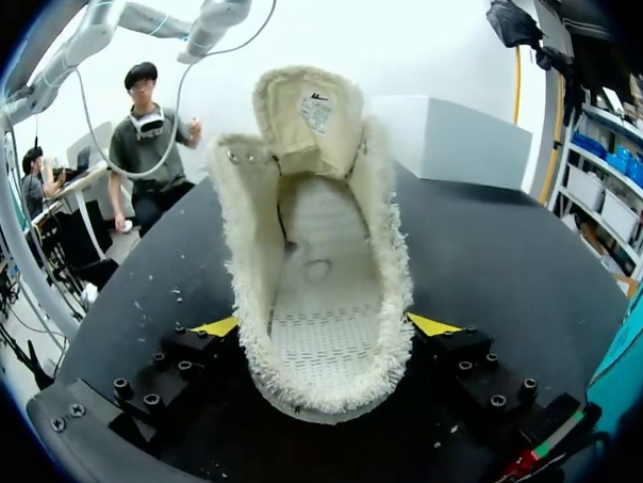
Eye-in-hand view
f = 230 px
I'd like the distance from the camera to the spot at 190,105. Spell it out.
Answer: one hundred twenty-six centimetres
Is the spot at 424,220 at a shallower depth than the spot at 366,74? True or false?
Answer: true
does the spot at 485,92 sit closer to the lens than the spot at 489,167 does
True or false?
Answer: false
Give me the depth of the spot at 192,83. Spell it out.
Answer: one hundred sixteen centimetres
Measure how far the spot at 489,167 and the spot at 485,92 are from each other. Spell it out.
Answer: one hundred sixty-four centimetres
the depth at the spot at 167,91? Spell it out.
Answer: one hundred fourteen centimetres
